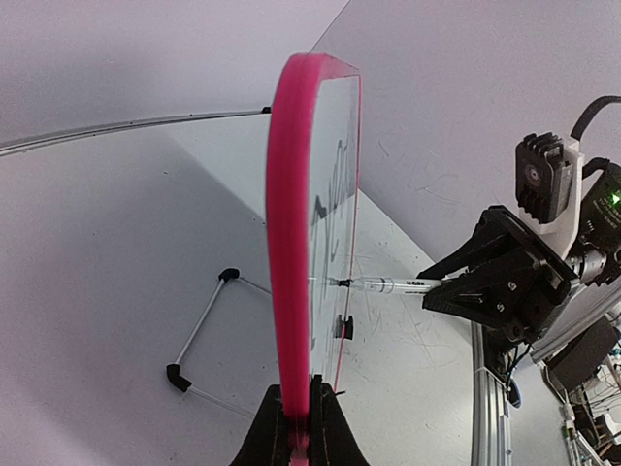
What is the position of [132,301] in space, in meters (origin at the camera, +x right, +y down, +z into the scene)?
(-0.152, 0.067, 0.264)

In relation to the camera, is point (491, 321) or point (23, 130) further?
point (23, 130)

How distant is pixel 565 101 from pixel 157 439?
2.956 feet

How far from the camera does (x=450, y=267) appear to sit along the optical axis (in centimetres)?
20.6

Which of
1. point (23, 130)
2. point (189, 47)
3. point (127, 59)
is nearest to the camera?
point (23, 130)

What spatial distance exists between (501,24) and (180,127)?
28.06 inches

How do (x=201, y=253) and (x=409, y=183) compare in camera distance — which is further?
(x=409, y=183)

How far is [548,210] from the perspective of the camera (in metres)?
0.162

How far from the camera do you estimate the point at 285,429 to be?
7.1 centimetres

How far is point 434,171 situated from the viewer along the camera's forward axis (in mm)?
736

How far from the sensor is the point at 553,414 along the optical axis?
0.620 m

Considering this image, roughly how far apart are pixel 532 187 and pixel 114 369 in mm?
322

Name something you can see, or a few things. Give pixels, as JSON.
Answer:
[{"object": "wire stand", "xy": [175, 375]}]

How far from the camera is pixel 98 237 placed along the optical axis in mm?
282

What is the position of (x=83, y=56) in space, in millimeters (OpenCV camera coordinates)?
(-265, -206, 304)

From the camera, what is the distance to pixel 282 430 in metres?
0.071

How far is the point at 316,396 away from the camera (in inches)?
3.14

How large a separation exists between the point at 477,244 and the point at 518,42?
654mm
